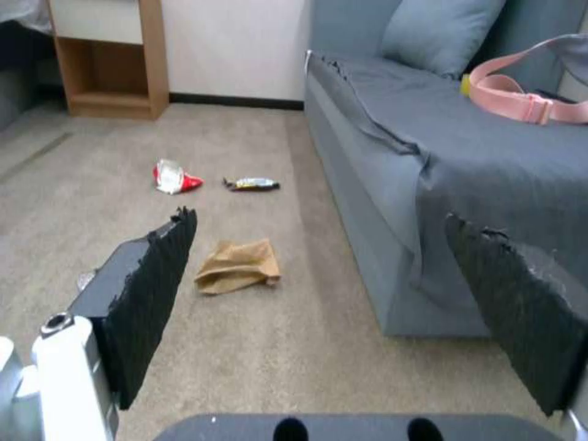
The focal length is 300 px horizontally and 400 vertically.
Q: Quick one: depth of the brown paper? Round it. Say it as you would aloud.
A: sixty-seven centimetres
Q: Compute the real length of the brown paper. Round it. Say it as you would aloud.
A: seventeen centimetres
